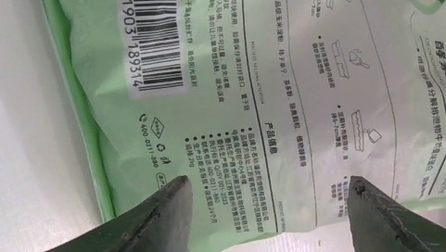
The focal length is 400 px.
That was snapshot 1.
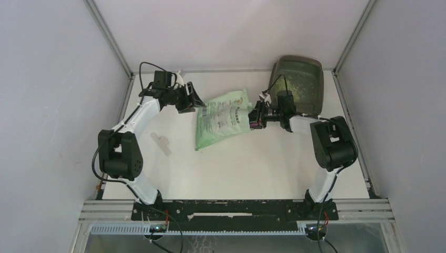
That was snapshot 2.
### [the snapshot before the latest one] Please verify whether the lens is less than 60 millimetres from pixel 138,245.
Nope.

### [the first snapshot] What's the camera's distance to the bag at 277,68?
Approximately 235 millimetres.

